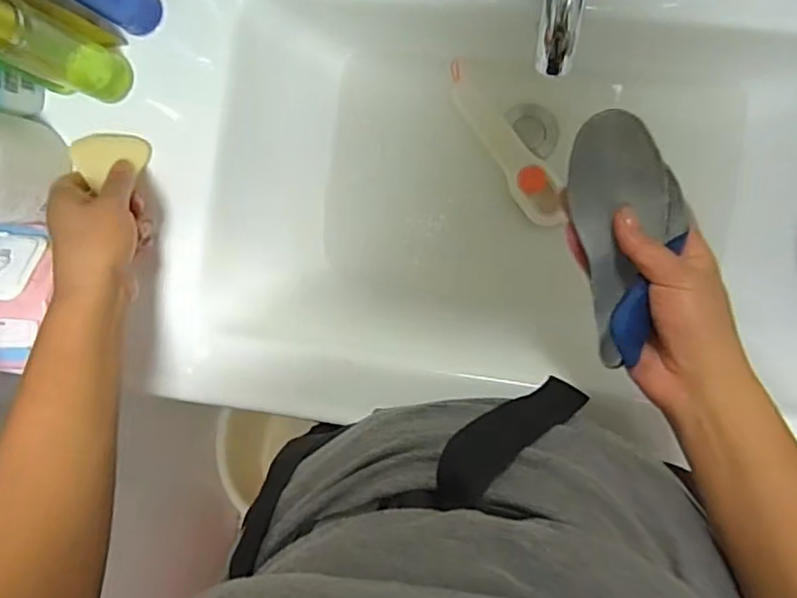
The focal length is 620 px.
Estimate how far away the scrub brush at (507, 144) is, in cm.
59.8
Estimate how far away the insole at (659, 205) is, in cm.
39.9
